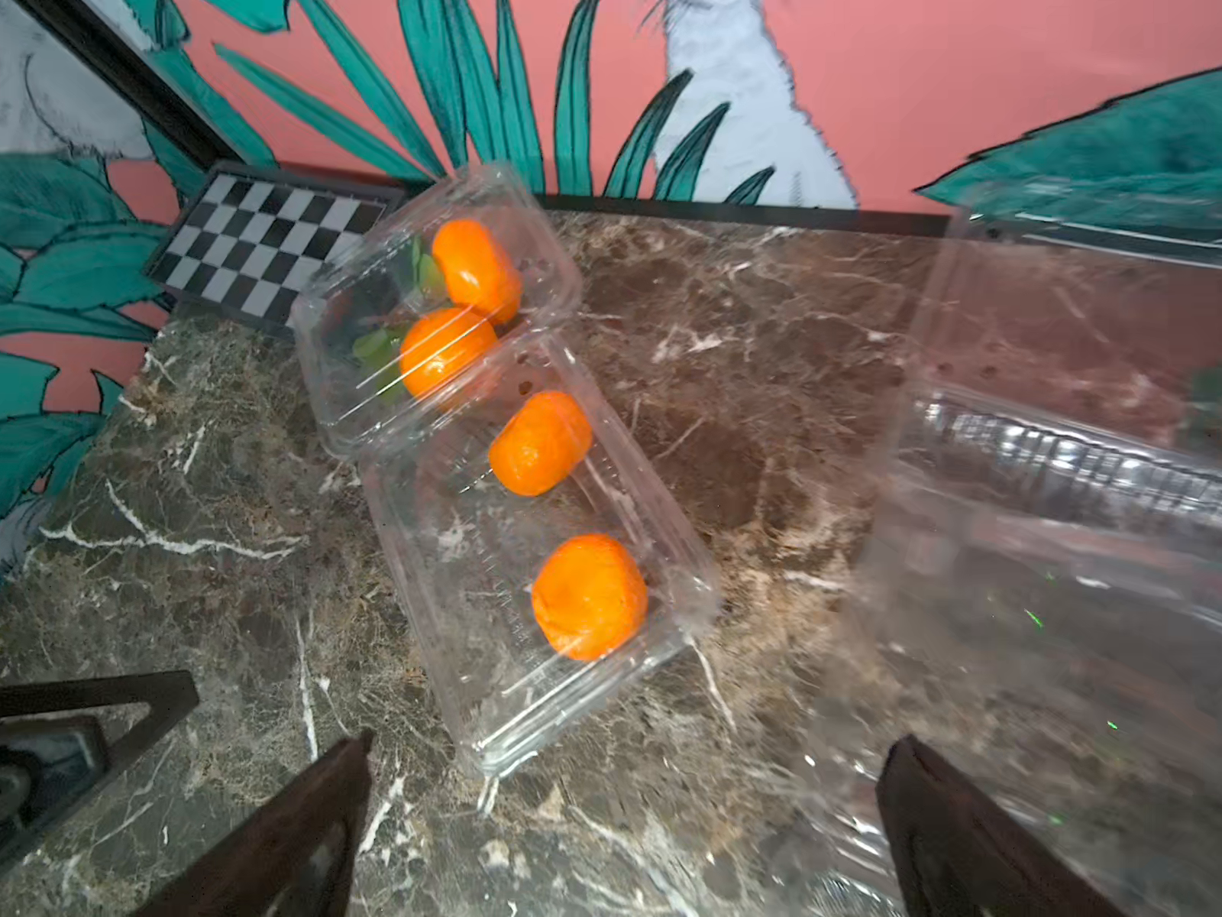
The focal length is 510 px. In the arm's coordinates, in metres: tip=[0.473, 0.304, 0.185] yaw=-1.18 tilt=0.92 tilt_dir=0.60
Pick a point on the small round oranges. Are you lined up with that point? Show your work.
Small round oranges: at (589, 594)
Where the gripper would land if it went straight down: (720, 738)
Error right in the image ≈ -0.052 m
Error up in the image ≈ 0.057 m
Image right, in the arm's axes = (cos(yaw), sin(yaw)) = (cos(-1.18), sin(-1.18)) = (0.381, -0.925)
Image up, in the arm's axes = (-sin(yaw), cos(yaw)) = (0.925, 0.381)
Move = error right × image right + error up × image up = -0.052 × (0.381, -0.925) + 0.057 × (0.925, 0.381) = (0.033, 0.070) m
New position = tip + move = (0.473, 0.304) + (0.033, 0.070) = (0.506, 0.374) m
Distance to move = √(0.033² + 0.070²) = 0.077 m
Lined up (within 0.02 m)? 0.077 ≥ 0.02, so no
